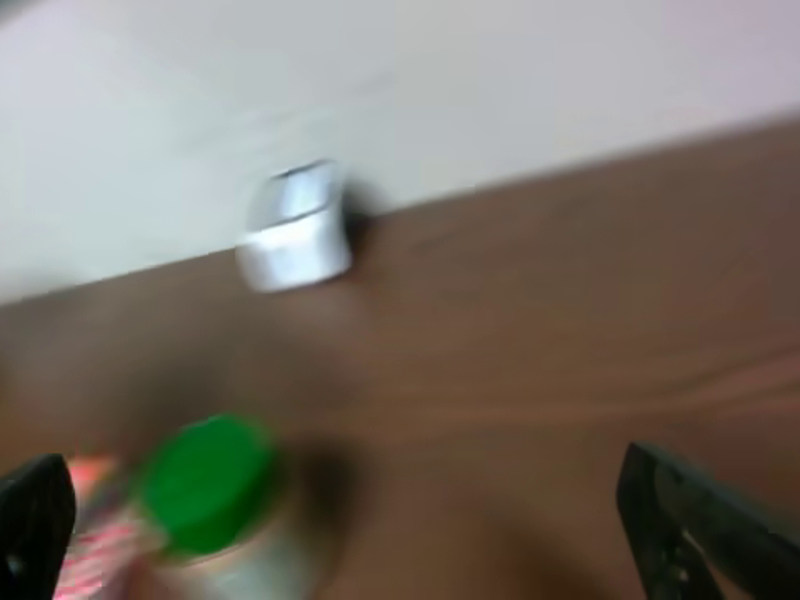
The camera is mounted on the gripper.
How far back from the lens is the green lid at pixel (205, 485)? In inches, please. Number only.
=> 9.3
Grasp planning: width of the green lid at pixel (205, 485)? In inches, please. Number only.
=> 2.4
